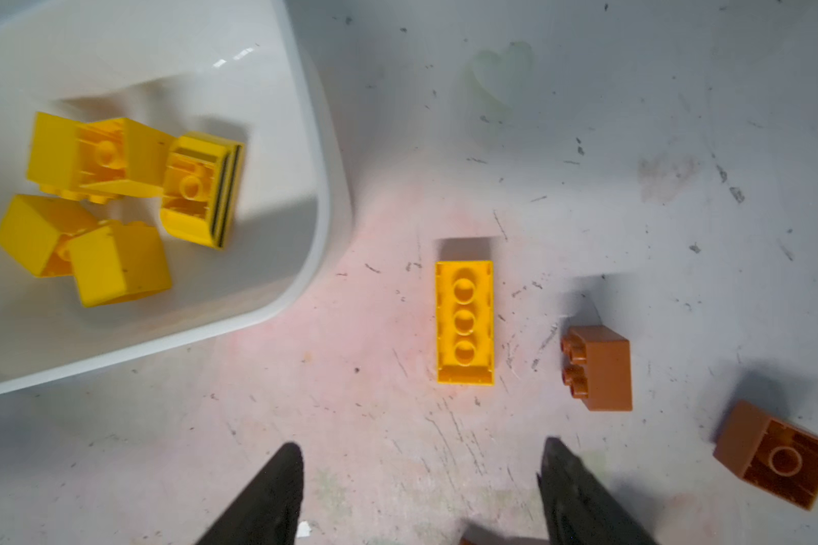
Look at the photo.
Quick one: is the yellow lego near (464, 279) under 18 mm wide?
no
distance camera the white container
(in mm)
About 196 mm from the camera.
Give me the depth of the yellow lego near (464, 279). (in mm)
The yellow lego near (464, 279) sits about 191 mm away.
